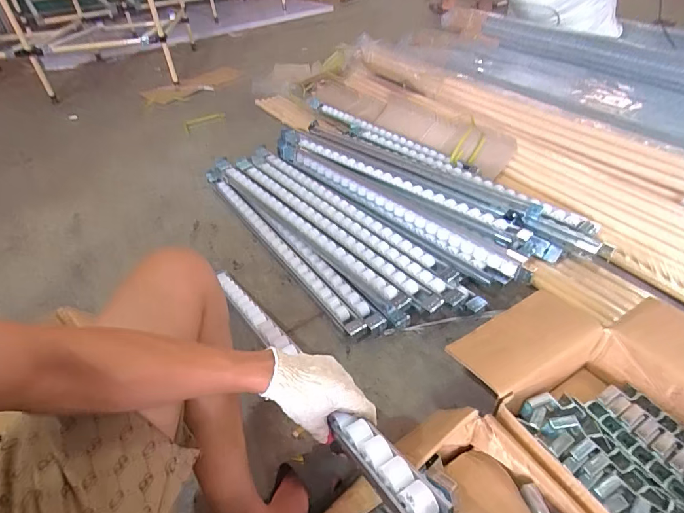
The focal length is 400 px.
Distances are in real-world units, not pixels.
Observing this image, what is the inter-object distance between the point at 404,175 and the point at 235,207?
1.829ft

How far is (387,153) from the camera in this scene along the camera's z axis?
1285mm

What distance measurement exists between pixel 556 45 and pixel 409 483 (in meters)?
2.257

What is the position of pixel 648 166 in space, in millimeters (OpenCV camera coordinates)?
(915, -269, 1190)

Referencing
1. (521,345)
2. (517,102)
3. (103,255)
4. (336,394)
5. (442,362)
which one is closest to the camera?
(336,394)

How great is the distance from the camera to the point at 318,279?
99.1cm

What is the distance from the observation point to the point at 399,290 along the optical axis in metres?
0.907

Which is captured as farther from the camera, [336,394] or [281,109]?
[281,109]

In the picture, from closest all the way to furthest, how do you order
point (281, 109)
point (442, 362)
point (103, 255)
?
1. point (442, 362)
2. point (103, 255)
3. point (281, 109)

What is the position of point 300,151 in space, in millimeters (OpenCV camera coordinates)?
(-143, -359, 1363)

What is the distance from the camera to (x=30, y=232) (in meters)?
1.424

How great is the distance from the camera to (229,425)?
532 millimetres

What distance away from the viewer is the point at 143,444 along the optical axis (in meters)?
0.428

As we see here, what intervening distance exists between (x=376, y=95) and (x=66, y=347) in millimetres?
1795

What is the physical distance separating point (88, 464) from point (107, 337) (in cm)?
13.3

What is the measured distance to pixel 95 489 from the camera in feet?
1.286

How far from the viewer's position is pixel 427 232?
3.427 feet

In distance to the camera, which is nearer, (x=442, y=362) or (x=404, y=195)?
(x=442, y=362)

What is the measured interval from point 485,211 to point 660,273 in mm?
460

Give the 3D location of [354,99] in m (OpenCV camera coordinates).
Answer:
(0.061, -0.767, 1.942)

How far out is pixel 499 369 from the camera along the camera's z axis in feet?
2.247

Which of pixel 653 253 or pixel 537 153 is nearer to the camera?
pixel 653 253

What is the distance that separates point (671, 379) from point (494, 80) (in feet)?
4.894
